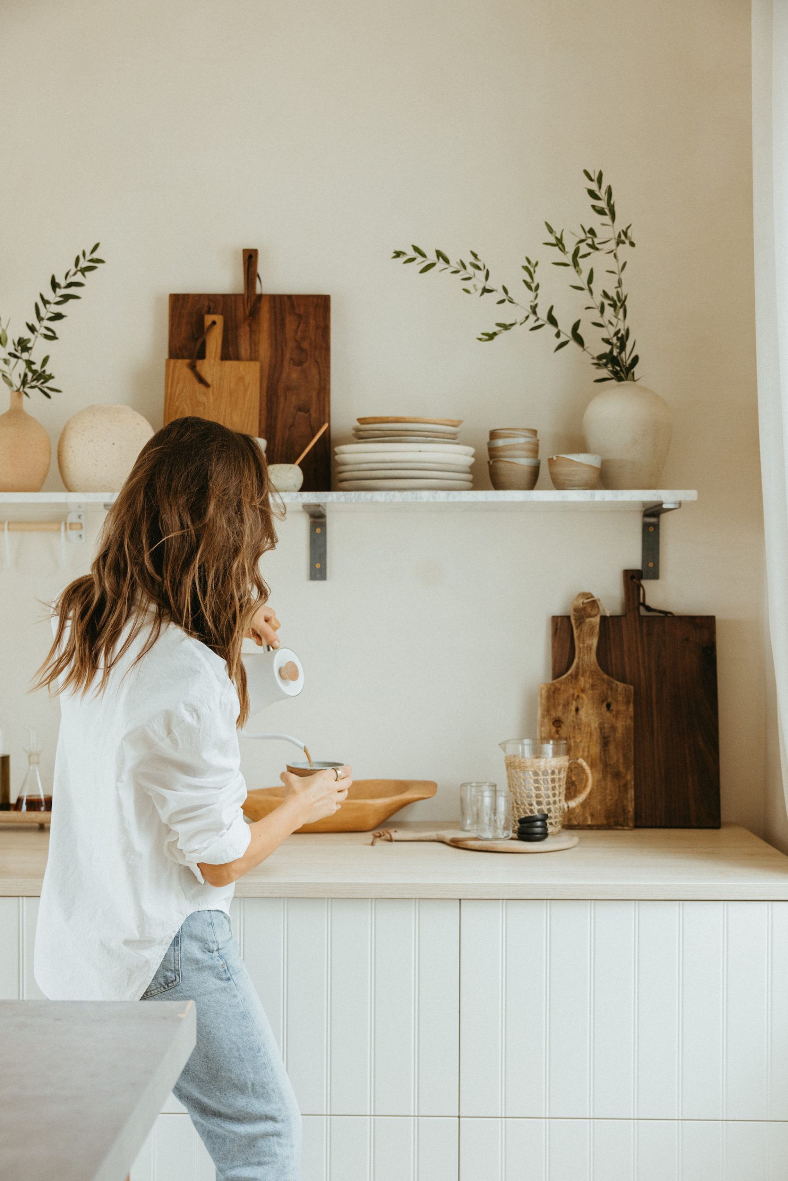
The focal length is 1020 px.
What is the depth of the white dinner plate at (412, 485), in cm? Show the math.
Edges: (337, 485), (472, 484)
Real span ≈ 27.4 cm
Span in the image = √((472 - 337)² + (485 - 484)²) = 135 px
Depth = focal length · real span / span in the image = 1020 · 27.4 / 135 = 207.0 cm
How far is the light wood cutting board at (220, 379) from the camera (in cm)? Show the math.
Edges: (220, 314), (221, 424)
Real span ≈ 24.2 cm
Span in the image = √((221 - 220)² + (424 - 314)²) = 110 px
Depth = focal length · real span / span in the image = 1020 · 24.2 / 110 = 224.4 cm
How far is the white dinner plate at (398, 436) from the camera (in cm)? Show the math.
Edges: (353, 433), (457, 437)
Real span ≈ 21.3 cm
Span in the image = √((457 - 353)² + (437 - 433)²) = 104 px
Depth = focal length · real span / span in the image = 1020 · 21.3 / 104 = 208.9 cm
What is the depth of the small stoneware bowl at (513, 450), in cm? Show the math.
Edges: (487, 449), (538, 447)
Real span ≈ 10.6 cm
Span in the image = √((538 - 487)² + (449 - 447)²) = 51 px
Depth = focal length · real span / span in the image = 1020 · 10.6 / 51 = 212.0 cm
